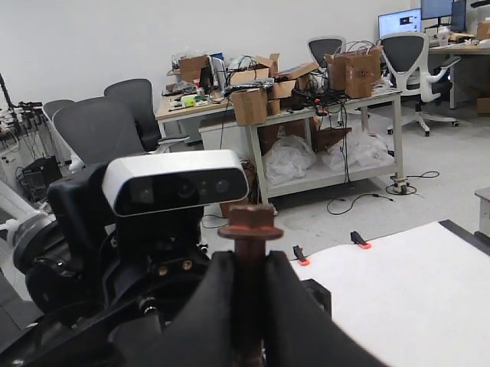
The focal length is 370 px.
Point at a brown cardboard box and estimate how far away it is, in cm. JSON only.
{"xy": [191, 65], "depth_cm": 346.5}
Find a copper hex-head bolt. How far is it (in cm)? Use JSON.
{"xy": [250, 228], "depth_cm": 10.5}
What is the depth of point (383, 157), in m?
2.40
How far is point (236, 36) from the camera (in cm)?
352.2
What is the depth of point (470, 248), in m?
0.68
